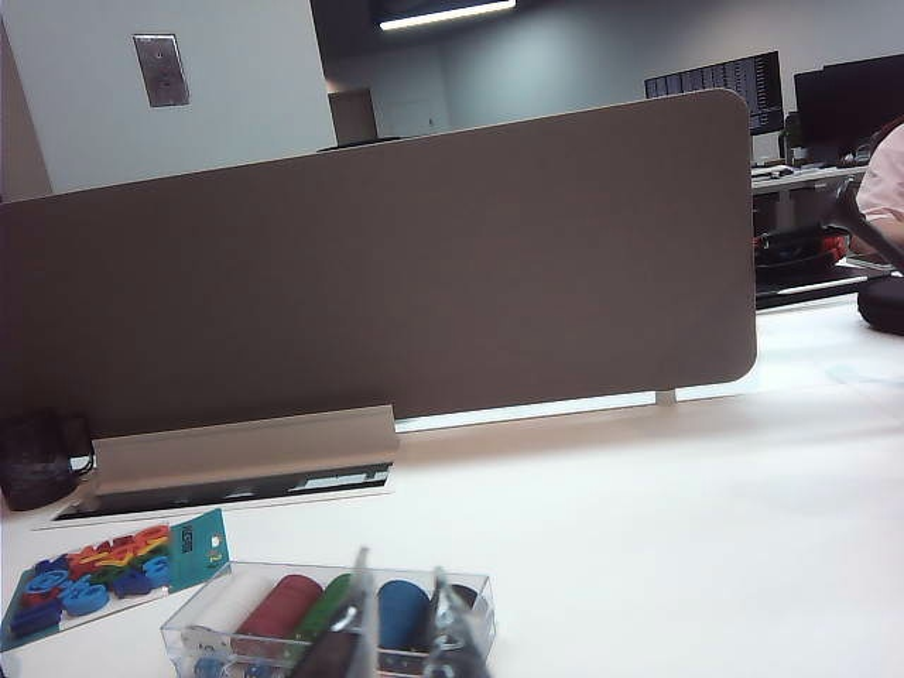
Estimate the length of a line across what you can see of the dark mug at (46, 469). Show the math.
Real size ≈ 11.0 cm
Edge pixels: (46, 410), (46, 504)
Size in the image = 504 - 410 = 94 px
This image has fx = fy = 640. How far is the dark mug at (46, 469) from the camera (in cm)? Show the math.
Distance from the camera = focal length * real size / size in the image = 640 * 11.0 / 94 = 74.9 cm
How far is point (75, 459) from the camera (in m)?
0.81
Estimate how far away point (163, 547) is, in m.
0.59
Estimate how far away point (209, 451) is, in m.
0.76
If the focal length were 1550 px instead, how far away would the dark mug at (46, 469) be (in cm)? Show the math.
Distance from the camera = focal length * real size / size in the image = 1550 * 11.0 / 94 = 181.4 cm
